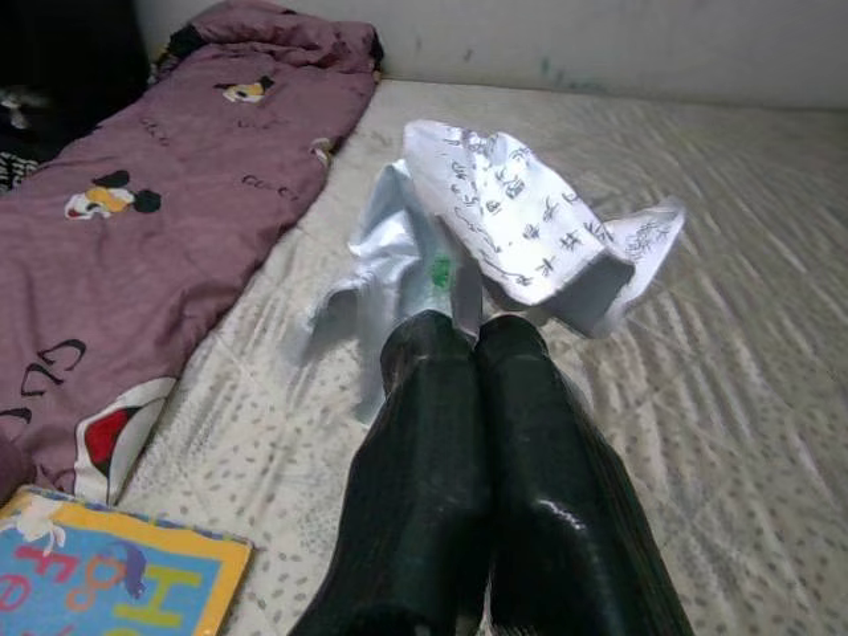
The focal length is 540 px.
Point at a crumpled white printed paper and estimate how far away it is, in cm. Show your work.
Position in the image: (530, 244)
Opposite edges: (411, 182), (651, 280)
Size in the image = sqrt((651 - 411)^2 + (280 - 182)^2) = 259 px
Real size ≈ 5.6 cm
Depth = focal length * real size / size in the image = 540 * 5.6 / 259 = 11.7 cm
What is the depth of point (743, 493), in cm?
46.2
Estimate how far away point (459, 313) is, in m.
0.11
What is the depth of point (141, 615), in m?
0.36
